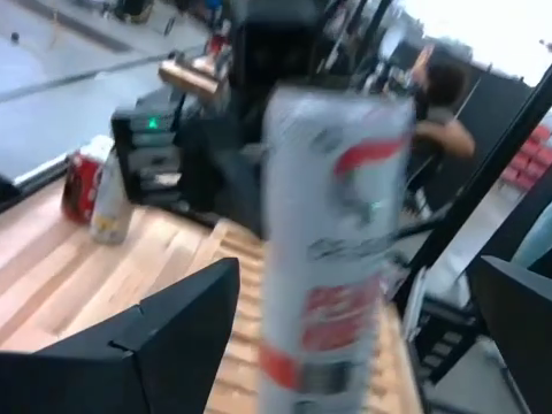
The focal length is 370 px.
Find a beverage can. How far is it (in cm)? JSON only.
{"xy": [85, 160], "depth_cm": 56.4}
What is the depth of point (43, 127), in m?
2.30
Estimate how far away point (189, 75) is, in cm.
165.3
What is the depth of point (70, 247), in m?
0.56
